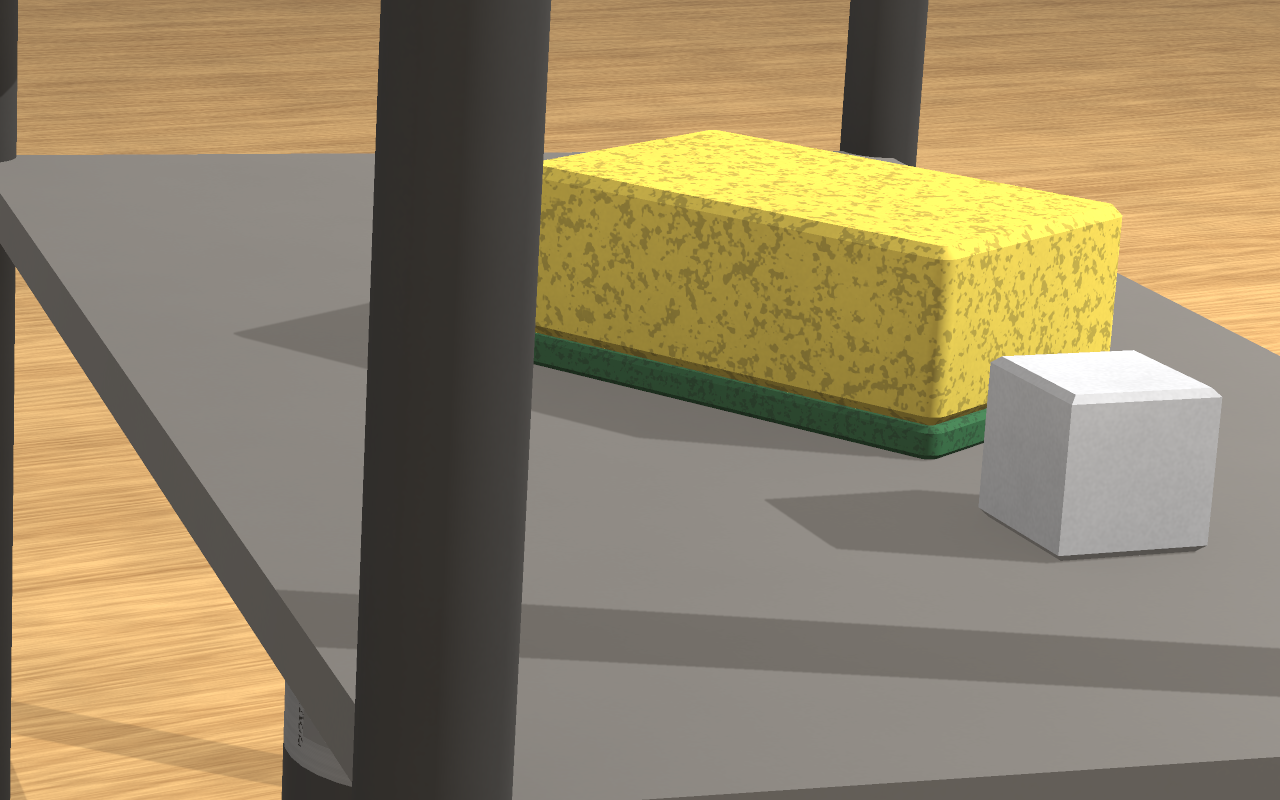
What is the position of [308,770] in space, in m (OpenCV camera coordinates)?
(-0.078, 0.087, 0.815)

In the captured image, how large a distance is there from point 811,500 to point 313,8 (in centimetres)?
193.6

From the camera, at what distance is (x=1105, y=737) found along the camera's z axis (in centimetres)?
47.7

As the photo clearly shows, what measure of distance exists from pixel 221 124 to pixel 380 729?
5.308 feet

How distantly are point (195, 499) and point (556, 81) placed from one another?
65.58 inches

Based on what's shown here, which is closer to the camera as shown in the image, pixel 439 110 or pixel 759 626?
pixel 439 110

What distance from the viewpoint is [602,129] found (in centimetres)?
207.0

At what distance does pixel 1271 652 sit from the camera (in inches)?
20.38

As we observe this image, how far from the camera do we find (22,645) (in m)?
1.109

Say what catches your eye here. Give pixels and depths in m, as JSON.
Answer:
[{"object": "sponge", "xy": [813, 284], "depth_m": 0.619}]

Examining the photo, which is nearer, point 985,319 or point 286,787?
point 985,319

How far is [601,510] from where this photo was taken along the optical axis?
57.1 cm

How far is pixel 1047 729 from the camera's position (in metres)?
0.479

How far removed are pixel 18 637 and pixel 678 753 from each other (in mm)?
687

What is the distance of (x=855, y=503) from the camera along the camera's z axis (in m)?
0.583

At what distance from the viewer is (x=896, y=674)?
49.8 cm

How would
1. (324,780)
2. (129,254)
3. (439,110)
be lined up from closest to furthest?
(439,110) → (129,254) → (324,780)

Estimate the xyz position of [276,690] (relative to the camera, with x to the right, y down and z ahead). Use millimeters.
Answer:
(-114, 91, 1081)
